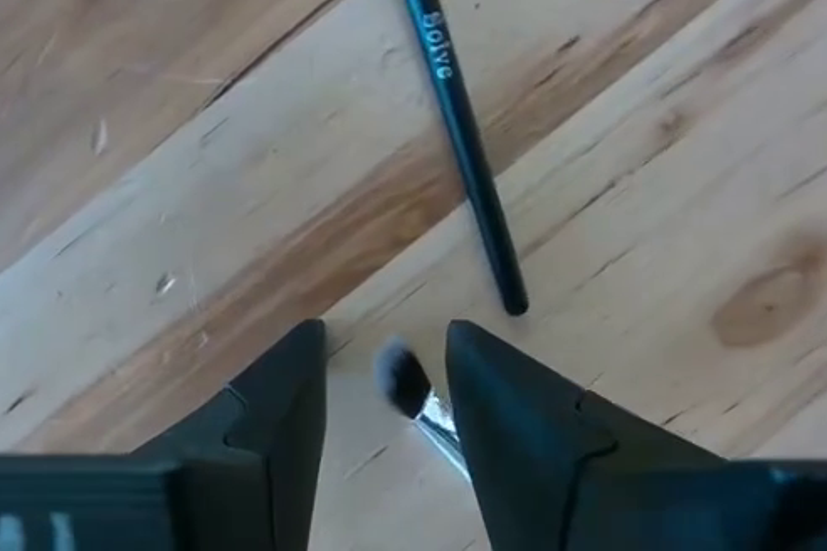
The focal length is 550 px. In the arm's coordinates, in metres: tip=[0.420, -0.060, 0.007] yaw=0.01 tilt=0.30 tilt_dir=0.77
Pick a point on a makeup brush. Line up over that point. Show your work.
Makeup brush: pixel (404, 383)
Where the gripper would land: (397, 349)
Error right in the image ≈ 0.001 m
Error up in the image ≈ -0.008 m
Image right, in the arm's axes = (cos(yaw), sin(yaw)) = (cos(0.01), sin(0.01)) = (1.000, 0.010)
Image up, in the arm's axes = (-sin(yaw), cos(yaw)) = (-0.010, 1.000)
Move = error right × image right + error up × image up = 0.001 × (1.000, 0.010) + (-0.008) × (-0.010, 1.000) = (0.001, -0.008) m
Target = tip + move = (0.420, -0.060) + (0.001, -0.008) = (0.421, -0.068) m
Length of the move = √(0.001² + (-0.008)²) = 0.008 m
Lined up before moving (within 0.02 m)? 0.008 < 0.02, so yes
